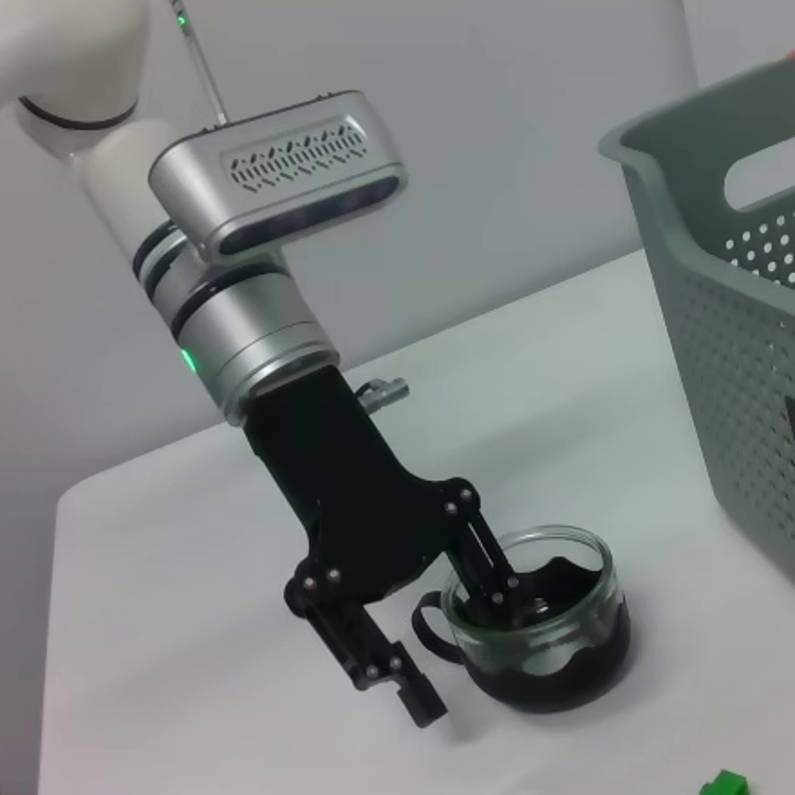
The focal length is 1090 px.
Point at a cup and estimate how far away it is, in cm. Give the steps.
Pixel: (555, 651)
Edge pixels: (471, 676), (613, 569)
Apparent size = √((613 - 471)² + (676 - 569)²) = 178 px
Physical size ≈ 7.4 cm
Distance = focal length × physical size / apparent size = 1090 × 7.4 / 178 = 45.3 cm
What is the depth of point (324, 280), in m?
0.860
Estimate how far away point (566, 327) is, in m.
0.806
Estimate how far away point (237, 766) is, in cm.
48.5
